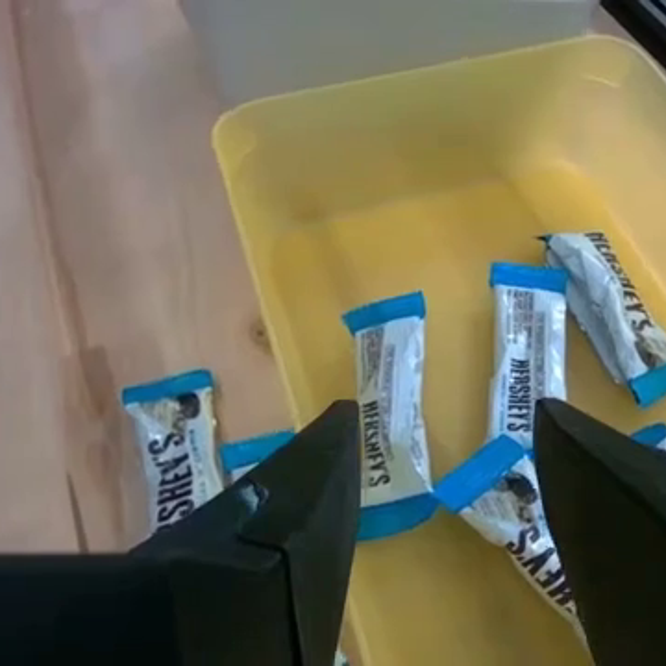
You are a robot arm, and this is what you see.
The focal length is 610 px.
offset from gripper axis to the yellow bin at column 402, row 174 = 0.012 m left and 0.024 m up
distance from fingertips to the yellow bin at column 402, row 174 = 0.195 m
